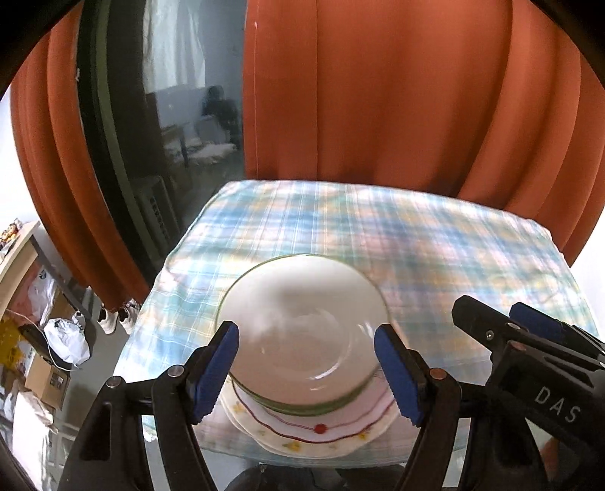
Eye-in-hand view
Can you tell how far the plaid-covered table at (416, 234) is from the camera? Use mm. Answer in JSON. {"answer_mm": 449}
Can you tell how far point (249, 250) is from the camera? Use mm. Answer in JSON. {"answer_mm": 390}
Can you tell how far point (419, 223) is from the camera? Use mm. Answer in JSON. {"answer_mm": 478}
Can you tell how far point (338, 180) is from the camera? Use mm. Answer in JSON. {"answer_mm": 587}
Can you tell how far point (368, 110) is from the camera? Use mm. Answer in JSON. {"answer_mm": 435}
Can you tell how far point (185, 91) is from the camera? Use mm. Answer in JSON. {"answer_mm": 796}
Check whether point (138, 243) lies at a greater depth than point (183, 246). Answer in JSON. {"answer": true}
